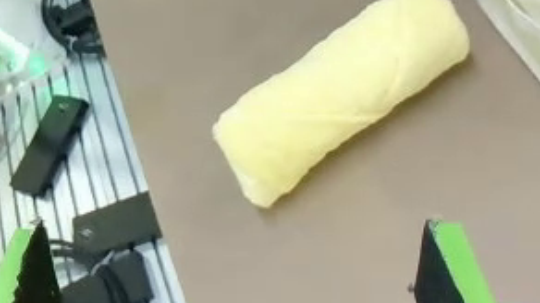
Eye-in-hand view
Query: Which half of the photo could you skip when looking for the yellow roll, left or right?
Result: left
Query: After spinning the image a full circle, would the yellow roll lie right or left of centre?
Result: right
